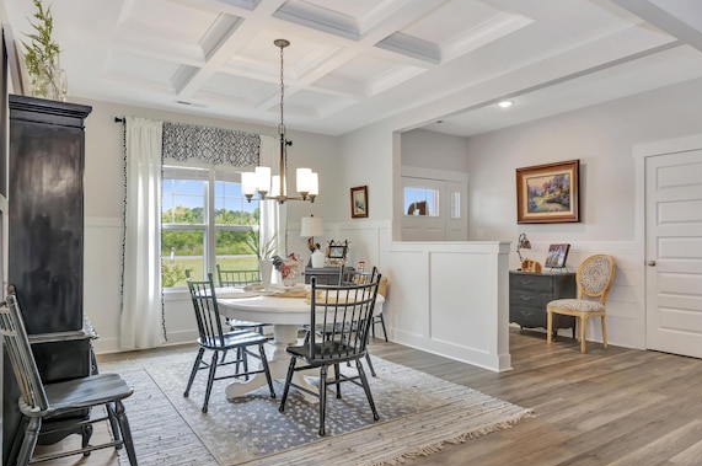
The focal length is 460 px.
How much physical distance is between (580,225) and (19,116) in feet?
17.5

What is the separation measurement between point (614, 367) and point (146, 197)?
4877mm

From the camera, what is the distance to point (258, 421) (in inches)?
114

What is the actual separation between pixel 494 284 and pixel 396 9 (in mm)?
2345

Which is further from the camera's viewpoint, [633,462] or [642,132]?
[642,132]

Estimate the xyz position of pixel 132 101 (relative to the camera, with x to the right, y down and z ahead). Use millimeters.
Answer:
(-2271, -1365, 4872)

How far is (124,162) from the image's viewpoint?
492 centimetres

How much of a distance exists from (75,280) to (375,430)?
190cm

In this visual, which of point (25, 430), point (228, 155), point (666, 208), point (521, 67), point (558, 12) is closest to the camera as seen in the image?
point (25, 430)

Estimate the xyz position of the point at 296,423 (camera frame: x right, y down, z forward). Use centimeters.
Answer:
(-34, 119, 285)

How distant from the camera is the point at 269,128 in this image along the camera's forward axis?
5828 mm

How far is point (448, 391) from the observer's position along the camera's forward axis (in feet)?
11.2

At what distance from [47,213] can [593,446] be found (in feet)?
10.6

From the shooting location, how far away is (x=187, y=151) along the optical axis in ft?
17.1

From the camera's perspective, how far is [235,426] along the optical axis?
9.28 feet

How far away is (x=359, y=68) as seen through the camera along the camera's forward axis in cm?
426

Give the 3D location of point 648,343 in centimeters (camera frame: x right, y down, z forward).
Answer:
(310, 115, 469)

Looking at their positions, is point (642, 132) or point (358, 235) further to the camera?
point (358, 235)

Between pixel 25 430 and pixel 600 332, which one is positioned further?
pixel 600 332

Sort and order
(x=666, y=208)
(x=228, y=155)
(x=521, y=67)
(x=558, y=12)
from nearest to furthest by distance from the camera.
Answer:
(x=558, y=12) < (x=521, y=67) < (x=666, y=208) < (x=228, y=155)

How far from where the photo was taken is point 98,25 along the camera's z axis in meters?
3.26

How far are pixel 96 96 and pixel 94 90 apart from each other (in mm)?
192

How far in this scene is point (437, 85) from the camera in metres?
4.35
